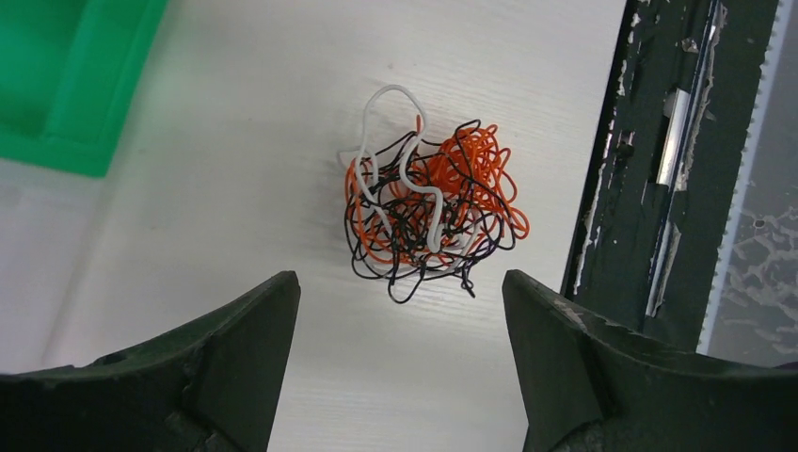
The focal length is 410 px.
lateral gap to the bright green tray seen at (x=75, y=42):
left by 14.8 centimeters
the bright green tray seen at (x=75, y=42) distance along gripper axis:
10.2 centimeters
